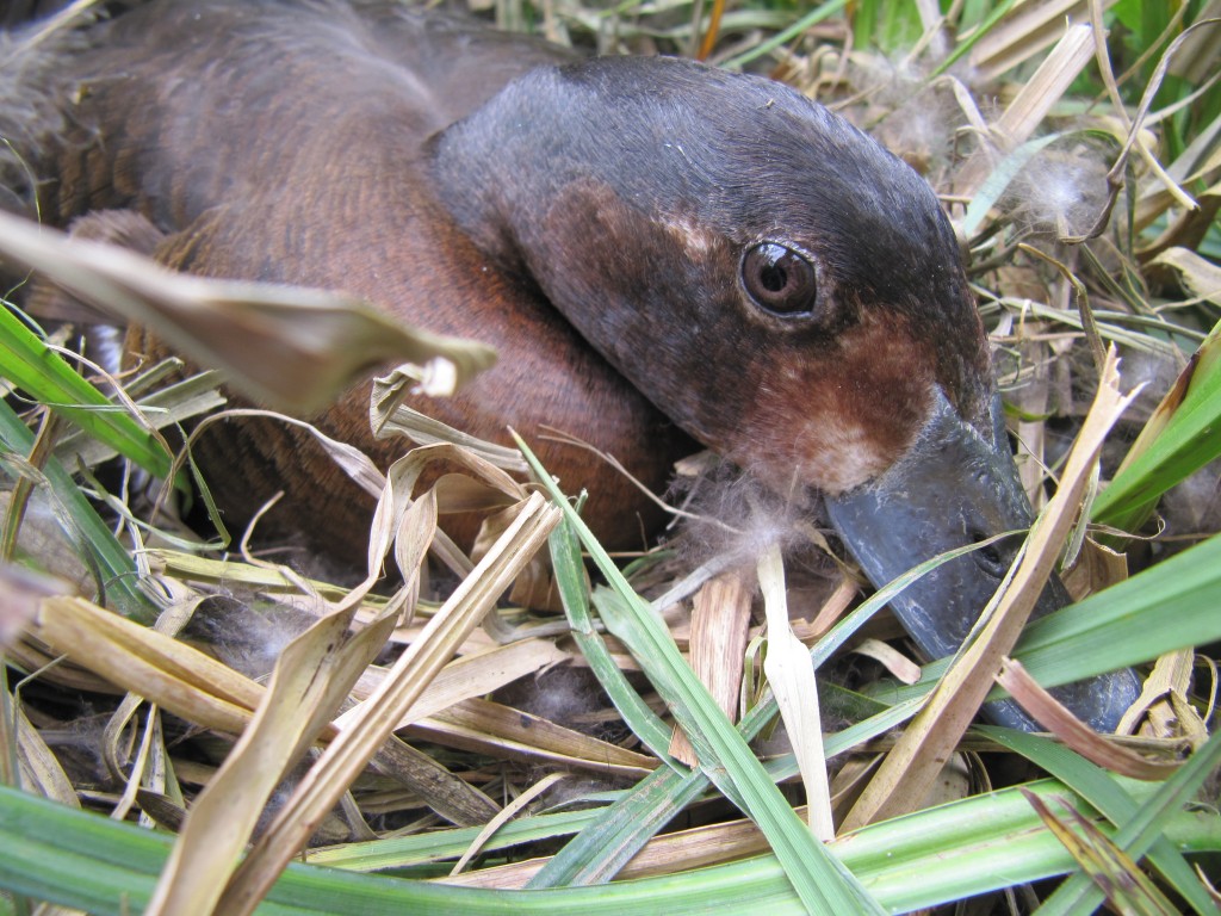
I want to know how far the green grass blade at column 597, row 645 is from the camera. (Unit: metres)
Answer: 0.207 m
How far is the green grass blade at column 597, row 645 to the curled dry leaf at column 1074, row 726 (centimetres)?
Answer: 6.6 cm
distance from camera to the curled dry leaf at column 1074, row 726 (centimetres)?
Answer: 17.1 cm
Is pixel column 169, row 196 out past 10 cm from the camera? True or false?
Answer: true
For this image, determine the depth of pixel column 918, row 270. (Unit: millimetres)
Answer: 206 mm
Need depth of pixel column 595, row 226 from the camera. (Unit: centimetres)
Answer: 22.7 cm
